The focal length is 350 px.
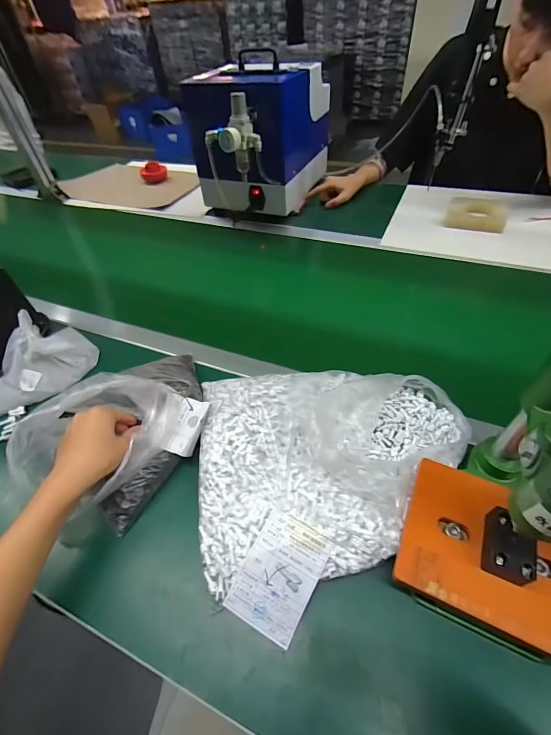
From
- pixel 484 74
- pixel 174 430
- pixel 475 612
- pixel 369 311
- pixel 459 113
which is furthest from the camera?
pixel 369 311

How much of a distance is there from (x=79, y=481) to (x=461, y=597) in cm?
38.8

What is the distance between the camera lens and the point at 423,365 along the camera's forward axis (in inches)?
44.51

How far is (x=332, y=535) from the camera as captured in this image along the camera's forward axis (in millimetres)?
362

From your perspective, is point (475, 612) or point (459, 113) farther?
point (459, 113)

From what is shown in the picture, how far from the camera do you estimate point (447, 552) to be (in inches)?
13.02

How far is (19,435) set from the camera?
417 millimetres

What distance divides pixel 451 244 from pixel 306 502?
68.6cm

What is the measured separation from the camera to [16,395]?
20.73 inches

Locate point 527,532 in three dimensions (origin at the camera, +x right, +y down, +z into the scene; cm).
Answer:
(19.0, 12.4, 26.1)

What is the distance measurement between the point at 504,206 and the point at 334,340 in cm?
62.0

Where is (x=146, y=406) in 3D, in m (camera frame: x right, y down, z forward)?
(-0.174, 0.052, 0.469)

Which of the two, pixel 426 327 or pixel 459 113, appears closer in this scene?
pixel 459 113

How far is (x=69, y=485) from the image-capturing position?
0.363 m

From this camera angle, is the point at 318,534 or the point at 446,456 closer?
the point at 318,534

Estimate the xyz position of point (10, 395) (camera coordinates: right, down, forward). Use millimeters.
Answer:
(-408, 42, 533)

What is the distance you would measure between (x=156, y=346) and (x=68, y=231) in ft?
2.433

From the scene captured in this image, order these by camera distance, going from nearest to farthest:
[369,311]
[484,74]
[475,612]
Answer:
[475,612] < [484,74] < [369,311]

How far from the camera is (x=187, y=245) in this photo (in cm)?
114.1

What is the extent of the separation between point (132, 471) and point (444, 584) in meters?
0.349

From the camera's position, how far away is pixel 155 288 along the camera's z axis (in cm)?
127.5

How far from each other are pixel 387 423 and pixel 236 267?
2.891 ft

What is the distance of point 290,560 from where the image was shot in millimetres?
355
